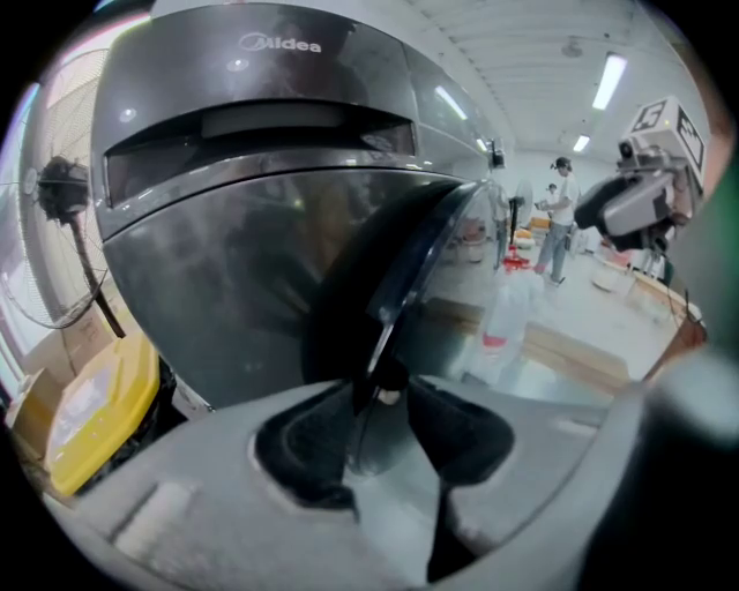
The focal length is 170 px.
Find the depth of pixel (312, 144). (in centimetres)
~7.1cm
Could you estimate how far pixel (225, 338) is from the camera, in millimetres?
~77mm
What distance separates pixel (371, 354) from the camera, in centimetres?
~9.4cm
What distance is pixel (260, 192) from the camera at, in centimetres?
~6.6cm
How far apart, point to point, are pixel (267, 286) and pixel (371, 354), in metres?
~0.068m
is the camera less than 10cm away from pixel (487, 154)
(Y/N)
N
